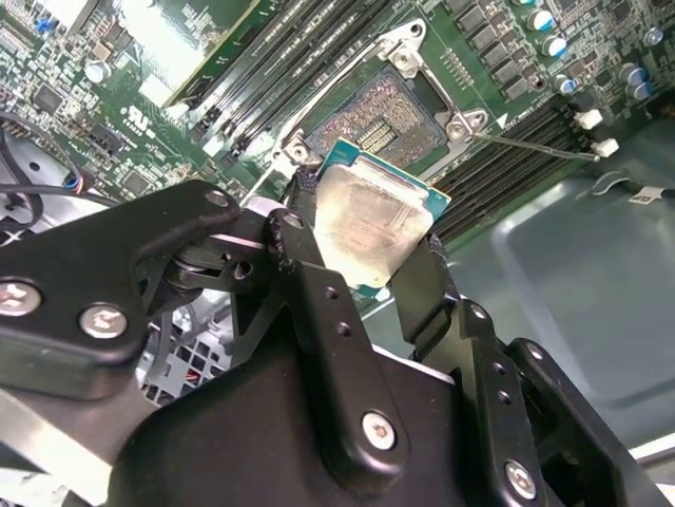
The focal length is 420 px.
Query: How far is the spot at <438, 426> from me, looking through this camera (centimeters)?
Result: Approximately 7.8 centimeters.
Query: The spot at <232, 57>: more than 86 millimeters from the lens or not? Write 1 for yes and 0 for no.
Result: 1
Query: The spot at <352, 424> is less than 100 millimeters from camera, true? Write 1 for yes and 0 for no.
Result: 1
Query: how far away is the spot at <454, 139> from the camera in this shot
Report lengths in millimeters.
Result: It's about 220 millimeters away.
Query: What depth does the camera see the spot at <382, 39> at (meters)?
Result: Around 0.192 meters.
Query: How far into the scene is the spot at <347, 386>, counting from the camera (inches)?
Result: Close to 2.6 inches.
